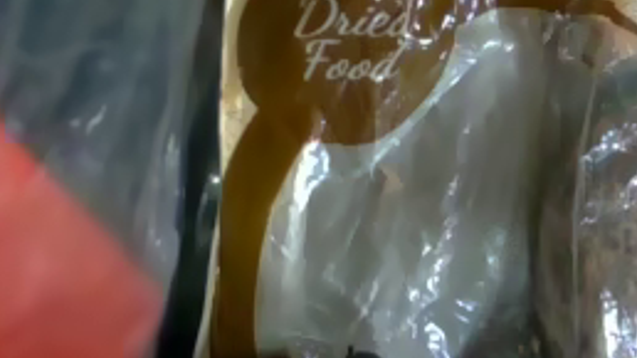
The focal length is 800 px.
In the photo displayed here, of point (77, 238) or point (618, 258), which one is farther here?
point (618, 258)

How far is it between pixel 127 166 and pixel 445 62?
4.0 cm

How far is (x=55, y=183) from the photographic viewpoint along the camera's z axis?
79 millimetres

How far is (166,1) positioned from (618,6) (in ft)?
0.199

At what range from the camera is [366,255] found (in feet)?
0.322

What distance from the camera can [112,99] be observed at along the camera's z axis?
79 millimetres

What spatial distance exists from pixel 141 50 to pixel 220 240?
0.076ft

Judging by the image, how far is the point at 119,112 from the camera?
80mm

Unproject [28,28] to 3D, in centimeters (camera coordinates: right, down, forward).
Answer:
(-2.7, -1.4, 7.3)

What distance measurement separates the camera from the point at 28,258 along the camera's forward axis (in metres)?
0.080

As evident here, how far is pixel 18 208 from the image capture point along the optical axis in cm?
7.8

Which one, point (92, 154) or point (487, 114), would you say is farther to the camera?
point (487, 114)

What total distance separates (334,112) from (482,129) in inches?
0.84

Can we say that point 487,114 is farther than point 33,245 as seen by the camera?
Yes

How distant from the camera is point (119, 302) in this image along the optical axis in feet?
0.279

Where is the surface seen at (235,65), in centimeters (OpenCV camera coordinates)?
(-0.9, -1.2, 8.6)

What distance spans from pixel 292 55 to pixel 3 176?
0.106 ft

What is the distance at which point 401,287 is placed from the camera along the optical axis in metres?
0.102

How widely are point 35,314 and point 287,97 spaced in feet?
0.113

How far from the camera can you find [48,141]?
77mm

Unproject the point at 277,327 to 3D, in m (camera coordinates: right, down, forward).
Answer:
(-0.005, 0.017, 0.095)
